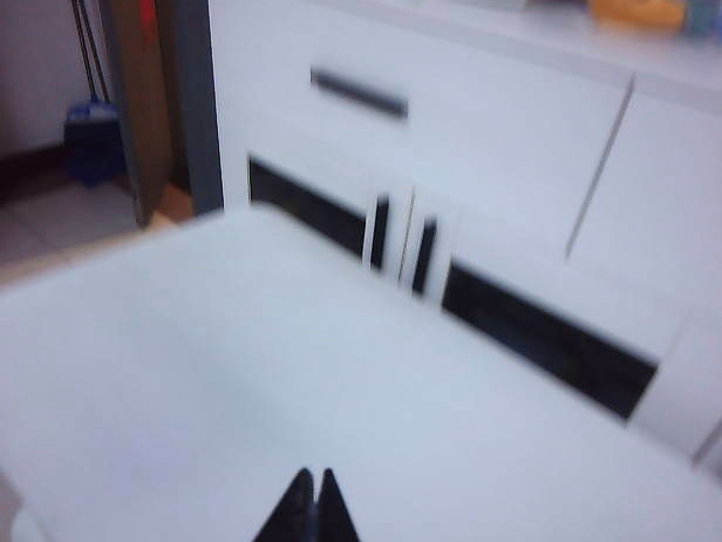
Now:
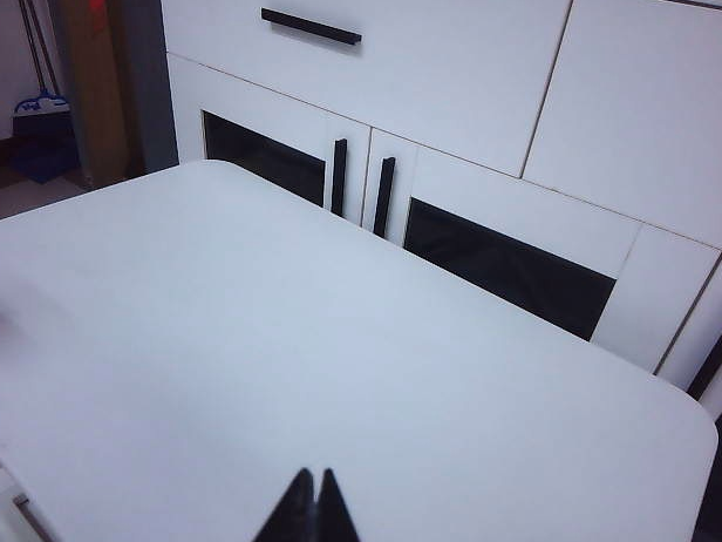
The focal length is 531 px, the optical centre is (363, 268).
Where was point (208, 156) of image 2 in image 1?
[252, 193]
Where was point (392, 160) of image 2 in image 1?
[434, 218]
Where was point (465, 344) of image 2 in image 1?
[503, 421]
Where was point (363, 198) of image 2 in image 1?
[404, 251]
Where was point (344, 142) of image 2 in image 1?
[386, 195]
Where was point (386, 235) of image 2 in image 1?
[425, 288]
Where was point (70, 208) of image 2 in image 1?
[122, 256]
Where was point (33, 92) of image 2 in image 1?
[84, 99]
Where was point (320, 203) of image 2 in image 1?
[359, 251]
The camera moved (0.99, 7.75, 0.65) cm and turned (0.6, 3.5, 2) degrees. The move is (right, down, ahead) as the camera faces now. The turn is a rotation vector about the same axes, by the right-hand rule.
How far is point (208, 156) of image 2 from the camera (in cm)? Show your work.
In image 1: (252, 193)
Lens distortion: small
With the camera's turn undone = (252, 193) rotated by (-0.6, -3.5, -2) degrees = (215, 202)
Parallax in y = 202 - 156 = 46 px
Pixels from centre = 202 - 268 = -66 px
Depth = (focal length × move down - pixels from centre × move ahead) / parallax = (531 × 7.75 - (-66) × 0.65) / 46 = (4115.25 - (-42.9)) / 46 = 4158.15 / 46 = 90.4 cm
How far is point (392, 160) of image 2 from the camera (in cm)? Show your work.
In image 1: (434, 218)
Lens distortion: small
With the camera's turn undone = (434, 218) rotated by (-0.6, -3.5, -2) degrees = (399, 222)
Parallax in y = 222 - 160 = 62 px
Pixels from centre = 222 - 268 = -46 px
Depth = (focal length × move down - pixels from centre × move ahead) / parallax = (531 × 7.75 - (-46) × 0.65) / 62 = (4115.25 - (-29.9)) / 62 = 4145.15 / 62 = 66.9 cm
